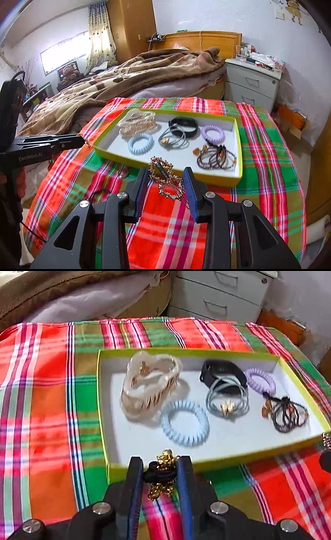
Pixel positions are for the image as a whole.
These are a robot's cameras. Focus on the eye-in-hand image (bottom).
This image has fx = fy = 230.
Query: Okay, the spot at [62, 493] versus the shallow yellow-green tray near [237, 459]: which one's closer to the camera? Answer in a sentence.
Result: That would be the spot at [62, 493].
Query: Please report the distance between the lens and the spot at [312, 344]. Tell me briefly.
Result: 126.2 cm from the camera.
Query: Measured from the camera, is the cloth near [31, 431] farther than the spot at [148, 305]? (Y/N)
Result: N
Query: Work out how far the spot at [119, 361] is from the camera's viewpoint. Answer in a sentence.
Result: It's roughly 27.4 cm from the lens.
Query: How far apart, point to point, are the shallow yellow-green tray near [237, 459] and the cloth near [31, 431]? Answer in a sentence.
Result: It's about 20.5 cm.
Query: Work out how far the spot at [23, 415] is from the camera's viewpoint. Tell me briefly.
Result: Maybe 21.2 cm.
